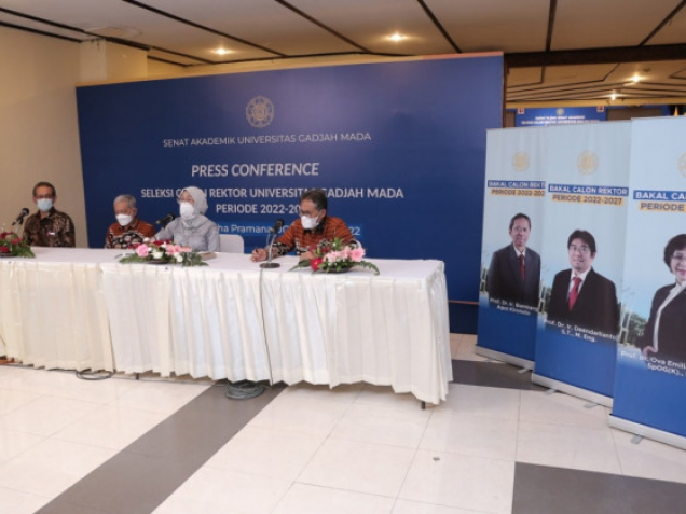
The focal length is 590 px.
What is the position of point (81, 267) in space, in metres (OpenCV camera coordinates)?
(-1.86, 0.08, 4.12)

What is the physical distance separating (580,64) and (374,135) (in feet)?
12.8

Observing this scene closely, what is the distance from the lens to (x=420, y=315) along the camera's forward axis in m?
3.53

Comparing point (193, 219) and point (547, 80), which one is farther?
point (547, 80)

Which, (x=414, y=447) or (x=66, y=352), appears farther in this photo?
(x=66, y=352)

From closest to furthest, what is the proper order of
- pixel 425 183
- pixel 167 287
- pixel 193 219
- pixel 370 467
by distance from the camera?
pixel 370 467 → pixel 167 287 → pixel 193 219 → pixel 425 183

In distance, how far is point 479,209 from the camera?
5471mm

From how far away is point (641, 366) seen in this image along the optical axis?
3322 mm

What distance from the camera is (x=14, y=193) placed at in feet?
20.0

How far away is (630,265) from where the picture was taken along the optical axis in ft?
10.9

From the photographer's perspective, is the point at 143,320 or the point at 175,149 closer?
the point at 143,320

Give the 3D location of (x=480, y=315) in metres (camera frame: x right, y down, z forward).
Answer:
(1.10, 0.47, 4.80)

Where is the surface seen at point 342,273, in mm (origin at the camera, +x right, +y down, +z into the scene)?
(-5, 102, 3708)

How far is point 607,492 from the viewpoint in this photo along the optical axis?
9.16ft

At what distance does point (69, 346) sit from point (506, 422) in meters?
3.10

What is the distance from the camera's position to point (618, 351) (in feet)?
11.2

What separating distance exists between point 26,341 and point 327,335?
2409mm

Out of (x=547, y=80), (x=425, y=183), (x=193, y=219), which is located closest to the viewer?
(x=193, y=219)

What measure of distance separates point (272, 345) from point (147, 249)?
1.11 metres

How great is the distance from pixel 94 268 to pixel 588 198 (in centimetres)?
332

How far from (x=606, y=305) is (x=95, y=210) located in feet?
18.9

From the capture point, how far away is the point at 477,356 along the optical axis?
4.83m

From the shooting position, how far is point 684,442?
10.5 ft
